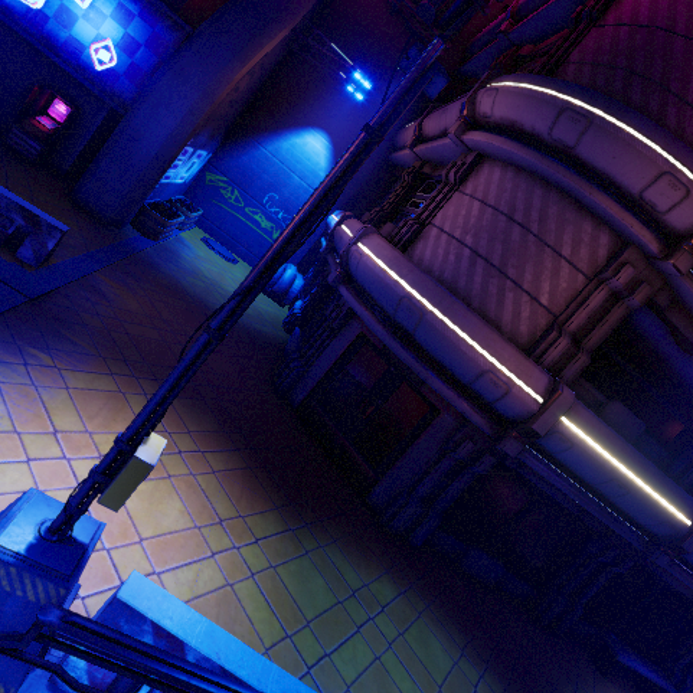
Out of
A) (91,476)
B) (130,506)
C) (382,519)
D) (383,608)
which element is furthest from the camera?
(382,519)

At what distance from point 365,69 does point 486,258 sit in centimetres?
1387

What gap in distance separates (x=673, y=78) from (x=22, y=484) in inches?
484

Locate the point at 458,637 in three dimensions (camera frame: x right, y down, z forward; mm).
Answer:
(2090, 5262, 8692)

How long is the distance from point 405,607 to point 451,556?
3.05m

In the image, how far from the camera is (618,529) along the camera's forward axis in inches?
406

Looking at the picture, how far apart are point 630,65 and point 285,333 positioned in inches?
487

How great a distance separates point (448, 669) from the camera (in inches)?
306

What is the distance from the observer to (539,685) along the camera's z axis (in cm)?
924

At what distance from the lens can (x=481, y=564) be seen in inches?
433

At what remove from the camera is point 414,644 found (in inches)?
303

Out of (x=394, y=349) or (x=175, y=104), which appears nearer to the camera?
(x=394, y=349)

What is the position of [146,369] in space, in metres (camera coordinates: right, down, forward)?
(-3.66, 0.39, 8.83)

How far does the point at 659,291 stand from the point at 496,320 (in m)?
3.42

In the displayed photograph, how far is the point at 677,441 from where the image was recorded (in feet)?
35.2

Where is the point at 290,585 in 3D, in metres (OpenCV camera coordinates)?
(-0.76, 3.37, 6.90)

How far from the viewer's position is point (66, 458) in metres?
6.07

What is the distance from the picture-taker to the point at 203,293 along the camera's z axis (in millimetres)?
14229

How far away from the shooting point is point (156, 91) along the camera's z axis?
12.3 meters

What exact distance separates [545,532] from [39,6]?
61.0 ft

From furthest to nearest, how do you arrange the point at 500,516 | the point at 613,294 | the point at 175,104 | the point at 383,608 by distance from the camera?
the point at 175,104 > the point at 500,516 > the point at 613,294 > the point at 383,608

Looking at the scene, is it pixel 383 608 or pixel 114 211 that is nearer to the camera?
pixel 383 608
